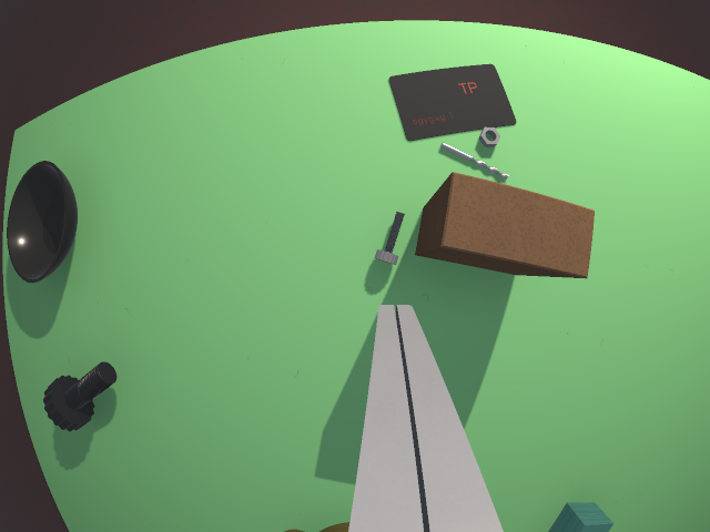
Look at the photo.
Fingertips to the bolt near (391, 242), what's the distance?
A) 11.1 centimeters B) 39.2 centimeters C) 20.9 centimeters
A) 11.1 centimeters
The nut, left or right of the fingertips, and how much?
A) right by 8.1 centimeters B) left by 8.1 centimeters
A) right by 8.1 centimeters
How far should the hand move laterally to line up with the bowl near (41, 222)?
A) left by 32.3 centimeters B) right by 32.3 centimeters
A) left by 32.3 centimeters
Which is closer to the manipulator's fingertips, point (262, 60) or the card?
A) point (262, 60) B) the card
B) the card
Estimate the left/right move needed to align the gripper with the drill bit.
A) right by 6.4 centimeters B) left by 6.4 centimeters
A) right by 6.4 centimeters
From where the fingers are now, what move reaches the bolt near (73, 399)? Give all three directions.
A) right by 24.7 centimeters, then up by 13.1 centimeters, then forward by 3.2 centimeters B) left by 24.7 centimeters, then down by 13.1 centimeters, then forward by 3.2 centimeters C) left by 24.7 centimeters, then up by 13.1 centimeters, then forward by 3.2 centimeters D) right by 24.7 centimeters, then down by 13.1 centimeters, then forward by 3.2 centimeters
B) left by 24.7 centimeters, then down by 13.1 centimeters, then forward by 3.2 centimeters
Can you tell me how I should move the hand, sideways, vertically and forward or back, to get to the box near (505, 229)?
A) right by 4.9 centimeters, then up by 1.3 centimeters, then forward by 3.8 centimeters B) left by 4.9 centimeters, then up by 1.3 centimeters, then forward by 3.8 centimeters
A) right by 4.9 centimeters, then up by 1.3 centimeters, then forward by 3.8 centimeters
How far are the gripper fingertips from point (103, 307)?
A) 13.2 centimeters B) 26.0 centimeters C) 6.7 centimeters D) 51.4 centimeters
B) 26.0 centimeters
